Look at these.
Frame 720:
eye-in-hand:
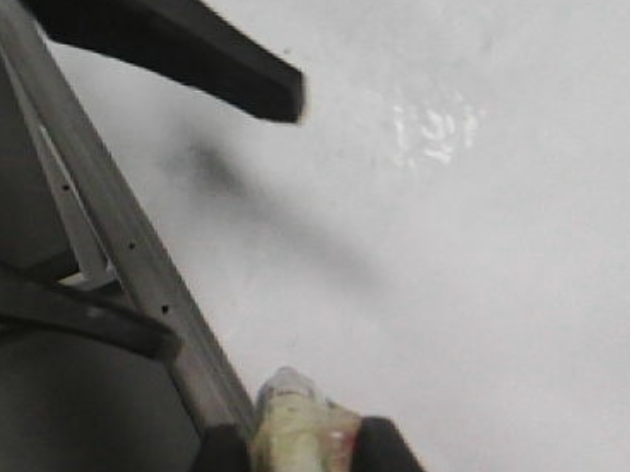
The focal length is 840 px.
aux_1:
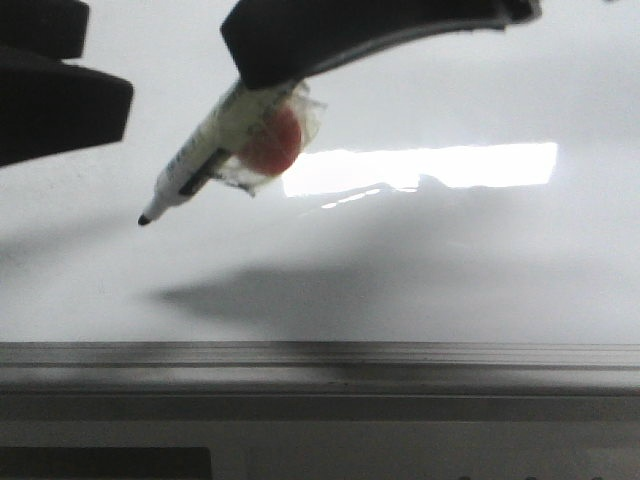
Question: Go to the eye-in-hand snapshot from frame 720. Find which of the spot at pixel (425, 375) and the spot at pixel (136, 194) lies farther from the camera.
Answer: the spot at pixel (136, 194)

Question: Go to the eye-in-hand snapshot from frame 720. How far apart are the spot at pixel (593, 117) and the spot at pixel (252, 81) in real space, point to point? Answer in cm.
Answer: 9 cm

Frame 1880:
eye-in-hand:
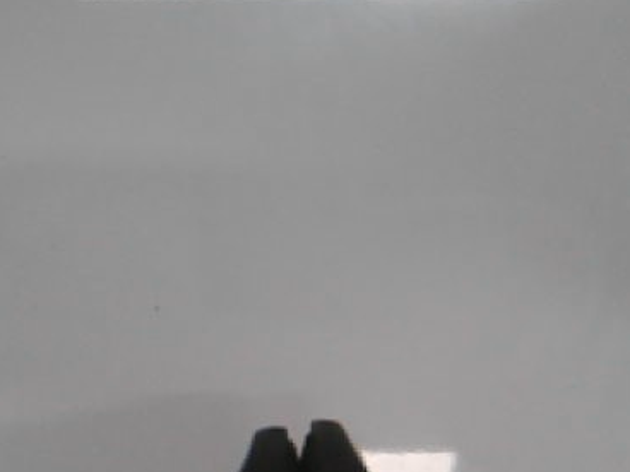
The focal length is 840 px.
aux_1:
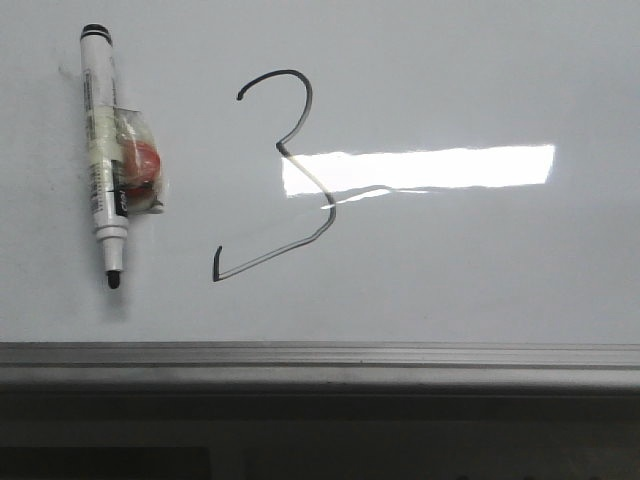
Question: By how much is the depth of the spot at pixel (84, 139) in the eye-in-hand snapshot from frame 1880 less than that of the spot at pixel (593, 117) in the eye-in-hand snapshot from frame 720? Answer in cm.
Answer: 5 cm

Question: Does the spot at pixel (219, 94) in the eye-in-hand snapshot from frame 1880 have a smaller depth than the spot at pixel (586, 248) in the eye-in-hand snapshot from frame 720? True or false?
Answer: true

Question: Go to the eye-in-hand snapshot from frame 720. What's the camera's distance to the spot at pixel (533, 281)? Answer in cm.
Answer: 21 cm

